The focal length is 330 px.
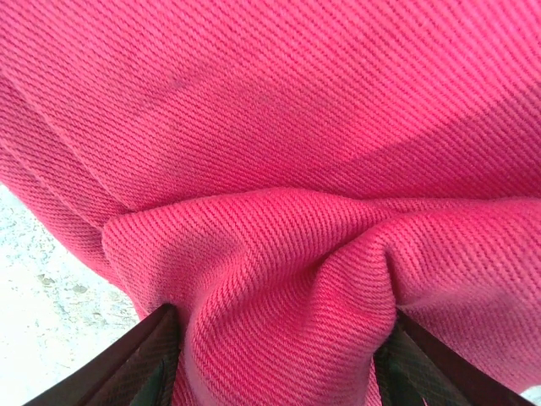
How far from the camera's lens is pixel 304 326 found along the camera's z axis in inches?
3.15

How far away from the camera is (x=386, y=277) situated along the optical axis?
78 mm

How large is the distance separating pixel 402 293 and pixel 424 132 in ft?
0.129

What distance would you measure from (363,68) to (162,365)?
0.279ft

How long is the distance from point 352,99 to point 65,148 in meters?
0.074

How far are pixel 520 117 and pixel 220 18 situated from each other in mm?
72

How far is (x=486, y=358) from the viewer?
92 millimetres

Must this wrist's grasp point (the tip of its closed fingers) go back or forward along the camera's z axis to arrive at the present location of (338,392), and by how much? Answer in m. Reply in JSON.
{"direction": "back", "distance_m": 0.017}

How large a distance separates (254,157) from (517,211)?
2.53 inches

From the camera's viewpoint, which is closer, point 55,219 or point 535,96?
point 535,96

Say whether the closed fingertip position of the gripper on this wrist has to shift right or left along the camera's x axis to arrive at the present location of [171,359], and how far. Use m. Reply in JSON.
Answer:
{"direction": "left", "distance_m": 0.027}

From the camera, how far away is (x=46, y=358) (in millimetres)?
163

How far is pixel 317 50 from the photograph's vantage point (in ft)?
0.234

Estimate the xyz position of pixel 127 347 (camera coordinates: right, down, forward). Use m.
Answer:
(-0.029, 0.029, 0.068)

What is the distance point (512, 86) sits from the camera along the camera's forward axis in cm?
7.3

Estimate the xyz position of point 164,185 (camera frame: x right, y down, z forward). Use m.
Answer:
(-0.028, -0.005, 0.087)

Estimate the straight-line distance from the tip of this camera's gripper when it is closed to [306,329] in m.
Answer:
0.018

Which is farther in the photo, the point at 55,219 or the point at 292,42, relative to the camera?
the point at 55,219

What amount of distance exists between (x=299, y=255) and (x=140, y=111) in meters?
0.052

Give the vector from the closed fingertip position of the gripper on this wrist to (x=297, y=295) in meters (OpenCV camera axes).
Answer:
(0.006, -0.010, -0.010)

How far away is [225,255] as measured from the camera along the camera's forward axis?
0.083 m

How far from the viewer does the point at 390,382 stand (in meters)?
0.081

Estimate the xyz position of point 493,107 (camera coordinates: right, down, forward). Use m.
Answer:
(0.052, -0.023, 0.075)

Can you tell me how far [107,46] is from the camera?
7.2 centimetres
